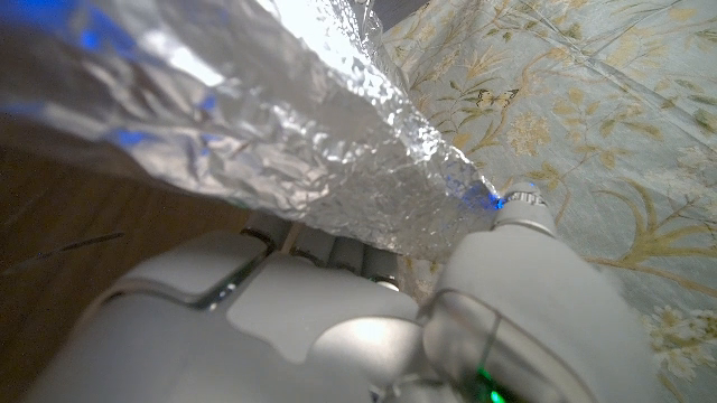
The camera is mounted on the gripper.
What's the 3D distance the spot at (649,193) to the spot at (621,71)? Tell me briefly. Straight-line distance, the spot at (649,193) to the spot at (621,71): 235 millimetres.
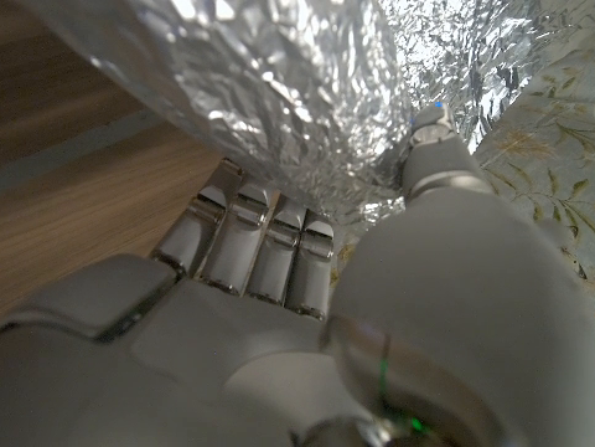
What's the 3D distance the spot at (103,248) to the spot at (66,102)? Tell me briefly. Straight-line distance, the spot at (103,248) to the spot at (66,102): 178 millimetres.
